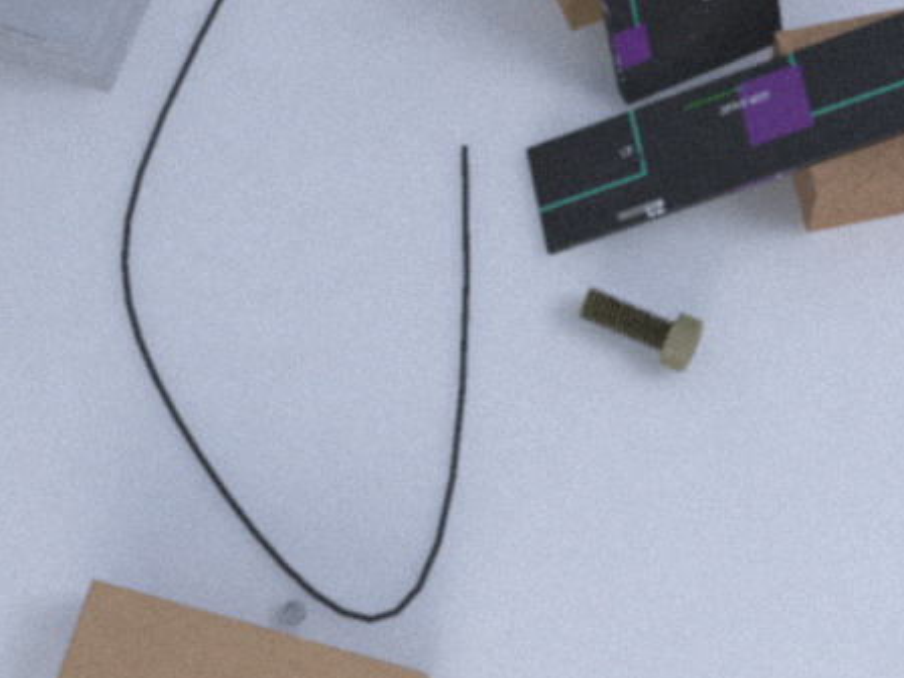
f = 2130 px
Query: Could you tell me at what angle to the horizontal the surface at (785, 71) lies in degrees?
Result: around 24°
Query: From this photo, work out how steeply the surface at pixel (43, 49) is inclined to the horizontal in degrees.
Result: around 90°
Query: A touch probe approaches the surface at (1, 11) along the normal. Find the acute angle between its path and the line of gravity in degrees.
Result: around 1°
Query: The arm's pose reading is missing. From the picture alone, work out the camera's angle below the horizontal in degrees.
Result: around 74°
